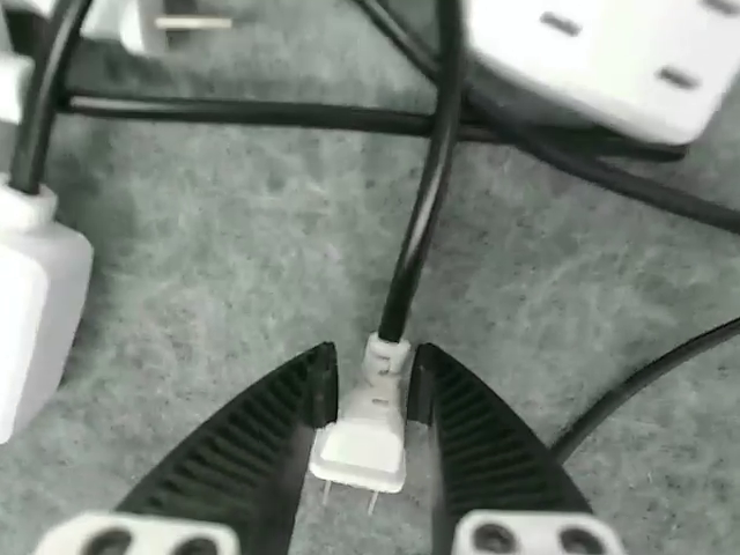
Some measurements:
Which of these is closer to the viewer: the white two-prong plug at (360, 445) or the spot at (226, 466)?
spot at (226, 466)
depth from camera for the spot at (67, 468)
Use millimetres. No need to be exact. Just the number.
148
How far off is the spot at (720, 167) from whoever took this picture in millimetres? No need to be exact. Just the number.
118
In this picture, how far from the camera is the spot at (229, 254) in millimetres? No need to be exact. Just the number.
125
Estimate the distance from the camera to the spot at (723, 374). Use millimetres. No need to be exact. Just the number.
137
